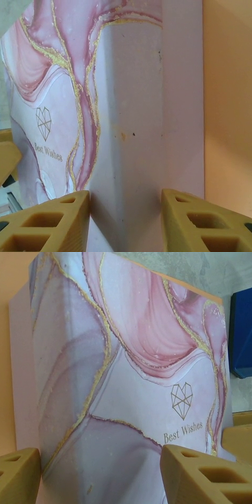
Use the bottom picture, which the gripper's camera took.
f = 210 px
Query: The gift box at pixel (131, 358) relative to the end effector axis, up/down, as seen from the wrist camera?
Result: Up by 0.039 meters
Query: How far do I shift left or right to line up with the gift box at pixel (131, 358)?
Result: Right by 0.014 meters
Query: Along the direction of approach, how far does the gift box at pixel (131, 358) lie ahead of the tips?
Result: ~0.018 meters
